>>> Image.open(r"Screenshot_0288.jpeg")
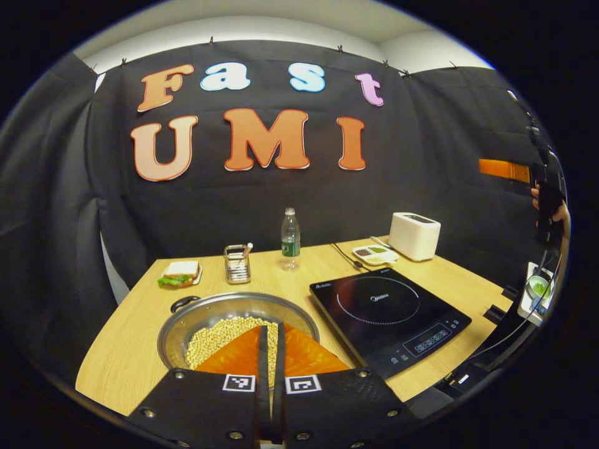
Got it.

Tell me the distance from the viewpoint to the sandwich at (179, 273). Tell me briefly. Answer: It's about 507 millimetres away.
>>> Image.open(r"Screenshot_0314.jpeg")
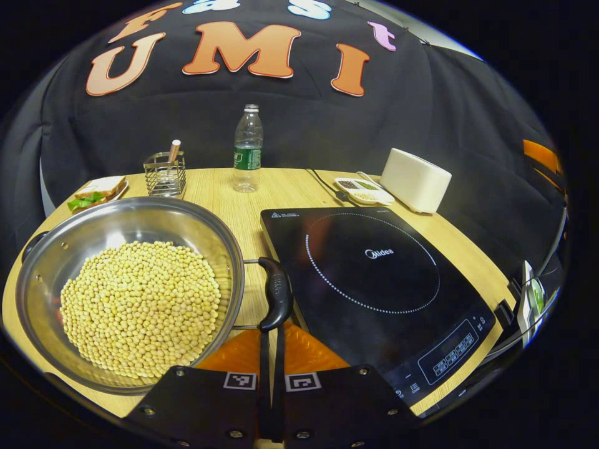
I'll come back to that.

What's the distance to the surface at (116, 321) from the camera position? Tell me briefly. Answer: Approximately 113 millimetres.
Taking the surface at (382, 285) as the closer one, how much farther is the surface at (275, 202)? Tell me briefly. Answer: The gap is 237 millimetres.
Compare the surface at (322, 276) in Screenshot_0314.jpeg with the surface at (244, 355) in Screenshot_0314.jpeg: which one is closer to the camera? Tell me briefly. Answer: The surface at (244, 355) in Screenshot_0314.jpeg is in front.
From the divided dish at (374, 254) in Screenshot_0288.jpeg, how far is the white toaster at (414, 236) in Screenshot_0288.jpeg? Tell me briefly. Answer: 179 millimetres or so.
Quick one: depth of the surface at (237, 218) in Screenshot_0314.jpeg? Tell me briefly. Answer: The camera is 358 millimetres from the surface at (237, 218) in Screenshot_0314.jpeg.
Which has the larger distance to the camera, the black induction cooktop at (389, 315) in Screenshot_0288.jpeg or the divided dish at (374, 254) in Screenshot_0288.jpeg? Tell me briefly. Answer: Probably the divided dish.
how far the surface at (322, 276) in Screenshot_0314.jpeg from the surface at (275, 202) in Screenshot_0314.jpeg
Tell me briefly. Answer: Approximately 276 millimetres.
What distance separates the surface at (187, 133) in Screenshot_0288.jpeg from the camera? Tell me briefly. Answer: Estimated at 669 millimetres.
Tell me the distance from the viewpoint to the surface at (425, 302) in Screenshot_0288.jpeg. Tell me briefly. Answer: Its depth is about 366 millimetres.
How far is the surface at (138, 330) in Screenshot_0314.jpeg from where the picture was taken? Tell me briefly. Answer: Looks like 120 millimetres.
